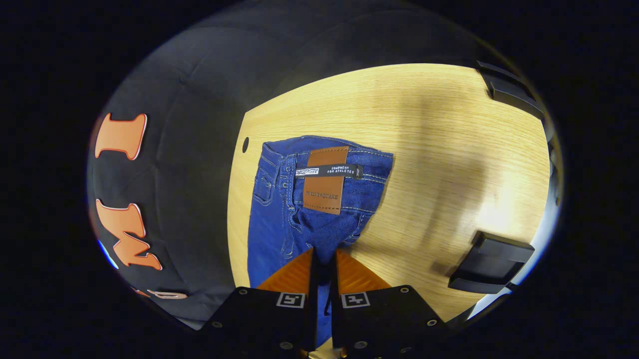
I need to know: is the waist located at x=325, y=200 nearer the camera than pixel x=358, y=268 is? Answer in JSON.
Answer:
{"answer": false}
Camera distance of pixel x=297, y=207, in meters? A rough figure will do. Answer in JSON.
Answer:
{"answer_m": 0.19}
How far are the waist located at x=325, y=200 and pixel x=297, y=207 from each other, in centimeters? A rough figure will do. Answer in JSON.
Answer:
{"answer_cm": 5}
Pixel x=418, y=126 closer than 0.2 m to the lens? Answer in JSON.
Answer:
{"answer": true}
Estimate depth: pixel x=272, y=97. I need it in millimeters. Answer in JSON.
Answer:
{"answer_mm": 536}
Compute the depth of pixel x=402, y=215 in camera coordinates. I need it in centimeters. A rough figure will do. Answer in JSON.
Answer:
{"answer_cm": 14}
